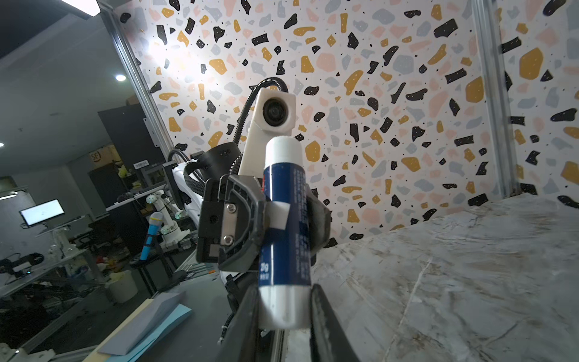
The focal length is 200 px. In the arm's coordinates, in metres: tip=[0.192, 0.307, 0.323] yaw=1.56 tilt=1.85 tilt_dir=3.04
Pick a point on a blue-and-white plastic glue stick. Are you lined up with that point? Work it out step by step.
Blue-and-white plastic glue stick: at (284, 258)
Where the gripper would land if lowered vertically: (282, 295)
Gap right in the picture ~ 0.006 m
Gap up in the picture ~ -0.001 m
Picture right, in the arm's axes = (cos(yaw), sin(yaw)) = (cos(1.56), sin(1.56)) = (0.011, 1.000)
Picture up, in the arm's axes = (-sin(yaw), cos(yaw)) = (-1.000, 0.011)
Move = gap right * picture right + gap up * picture up = 0.006 * (0.011, 1.000) + (-0.001) * (-1.000, 0.011) = (0.001, 0.006) m
Goal = tip + move = (0.192, 0.307) + (0.001, 0.006) = (0.193, 0.313) m
Distance to move = sqrt(0.001**2 + 0.006**2) = 0.006 m
Lined up (within 0.02 m)? 0.006 < 0.02, so yes
